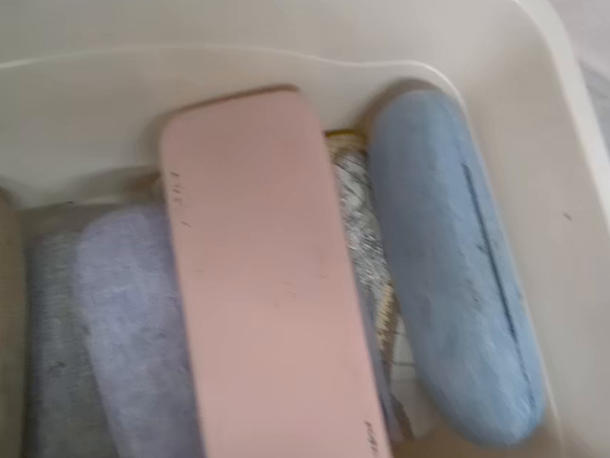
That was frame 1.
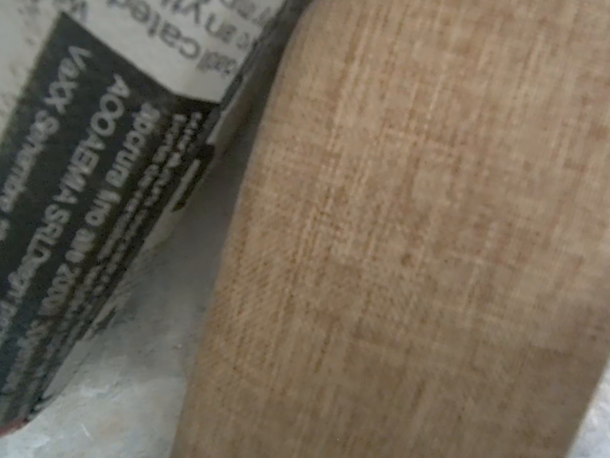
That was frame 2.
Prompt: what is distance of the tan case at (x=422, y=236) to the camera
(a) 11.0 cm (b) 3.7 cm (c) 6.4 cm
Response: c

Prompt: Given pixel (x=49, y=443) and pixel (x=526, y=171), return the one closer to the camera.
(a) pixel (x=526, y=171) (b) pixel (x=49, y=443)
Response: a

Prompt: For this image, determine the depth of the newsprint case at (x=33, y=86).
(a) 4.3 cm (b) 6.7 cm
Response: b

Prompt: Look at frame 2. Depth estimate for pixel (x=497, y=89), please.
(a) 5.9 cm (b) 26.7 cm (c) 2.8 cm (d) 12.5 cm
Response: a

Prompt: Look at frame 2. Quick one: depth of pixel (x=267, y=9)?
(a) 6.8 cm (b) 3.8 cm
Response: a

